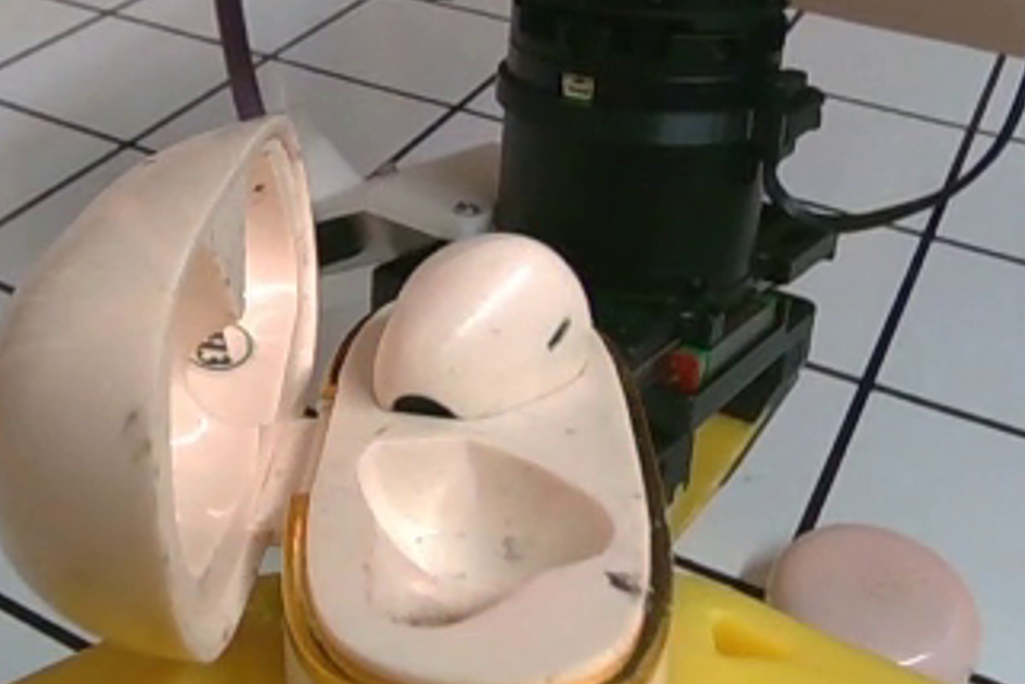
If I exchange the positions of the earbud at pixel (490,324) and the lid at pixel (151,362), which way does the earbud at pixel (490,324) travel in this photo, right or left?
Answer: Left.
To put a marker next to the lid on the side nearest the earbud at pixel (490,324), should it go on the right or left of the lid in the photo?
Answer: Right.
